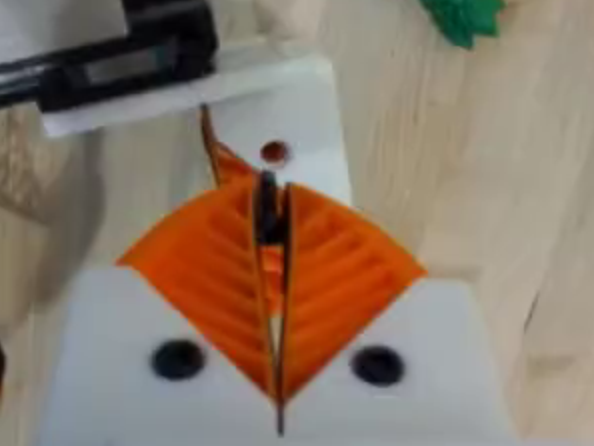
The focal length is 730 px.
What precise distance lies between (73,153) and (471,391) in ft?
1.01

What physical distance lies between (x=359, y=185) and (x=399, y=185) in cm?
2.5

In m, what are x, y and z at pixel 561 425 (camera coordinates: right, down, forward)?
(0.190, 0.145, 0.550)

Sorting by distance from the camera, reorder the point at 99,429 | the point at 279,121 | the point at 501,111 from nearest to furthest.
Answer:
1. the point at 99,429
2. the point at 279,121
3. the point at 501,111

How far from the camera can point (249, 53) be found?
21.5 cm

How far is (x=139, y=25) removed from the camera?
7.62 inches

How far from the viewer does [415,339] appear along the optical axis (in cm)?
15.0

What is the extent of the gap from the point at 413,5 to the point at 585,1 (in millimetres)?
102

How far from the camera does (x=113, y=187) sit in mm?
408

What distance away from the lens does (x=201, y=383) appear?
0.14 meters

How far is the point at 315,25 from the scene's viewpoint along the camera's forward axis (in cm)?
39.1

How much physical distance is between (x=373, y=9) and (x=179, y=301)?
278 millimetres

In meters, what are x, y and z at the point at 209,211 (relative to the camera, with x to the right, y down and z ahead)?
(-0.022, -0.003, 0.178)

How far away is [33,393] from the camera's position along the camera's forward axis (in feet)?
1.49

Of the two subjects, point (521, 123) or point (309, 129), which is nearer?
point (309, 129)

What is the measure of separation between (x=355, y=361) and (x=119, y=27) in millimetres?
103

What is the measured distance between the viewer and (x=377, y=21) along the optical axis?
0.40 meters

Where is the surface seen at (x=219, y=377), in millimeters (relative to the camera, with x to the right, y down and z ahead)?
(-15, 28, 138)

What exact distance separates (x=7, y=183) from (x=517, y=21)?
0.30 m

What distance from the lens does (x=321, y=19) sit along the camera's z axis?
1.280ft

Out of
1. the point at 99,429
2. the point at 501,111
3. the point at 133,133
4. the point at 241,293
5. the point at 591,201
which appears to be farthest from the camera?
the point at 591,201

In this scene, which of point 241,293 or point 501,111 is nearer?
point 241,293
